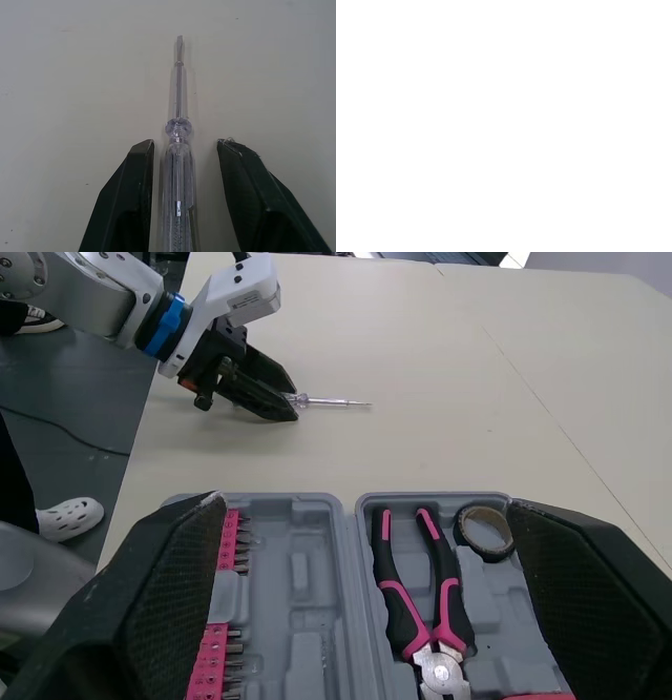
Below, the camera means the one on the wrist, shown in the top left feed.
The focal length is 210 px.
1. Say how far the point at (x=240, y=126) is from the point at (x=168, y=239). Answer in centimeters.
6.4 cm
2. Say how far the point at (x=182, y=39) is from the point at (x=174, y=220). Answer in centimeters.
10.9 cm
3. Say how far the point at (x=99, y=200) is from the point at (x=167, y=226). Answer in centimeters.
3.5 cm
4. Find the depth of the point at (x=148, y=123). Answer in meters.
0.112 m
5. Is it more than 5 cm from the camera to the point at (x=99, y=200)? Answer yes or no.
yes
